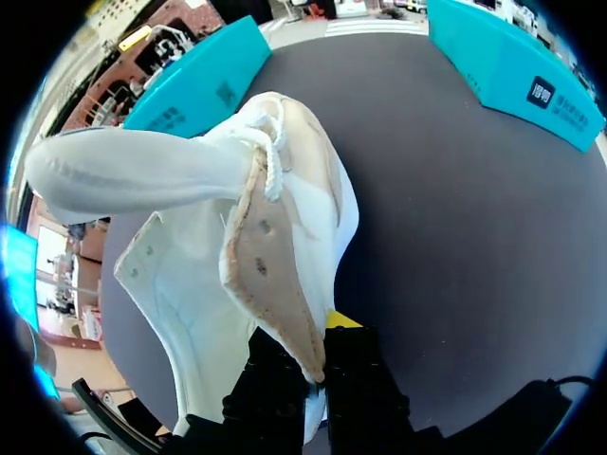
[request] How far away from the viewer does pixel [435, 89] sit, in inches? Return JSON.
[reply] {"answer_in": 8}
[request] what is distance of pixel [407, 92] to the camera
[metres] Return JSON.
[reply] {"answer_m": 0.21}
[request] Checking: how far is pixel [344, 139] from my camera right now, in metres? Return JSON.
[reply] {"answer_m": 0.21}
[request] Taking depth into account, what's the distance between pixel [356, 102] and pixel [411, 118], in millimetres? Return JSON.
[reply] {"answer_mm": 76}
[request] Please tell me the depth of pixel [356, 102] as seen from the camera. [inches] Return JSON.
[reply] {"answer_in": 9}
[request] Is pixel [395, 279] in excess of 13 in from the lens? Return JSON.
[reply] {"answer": false}
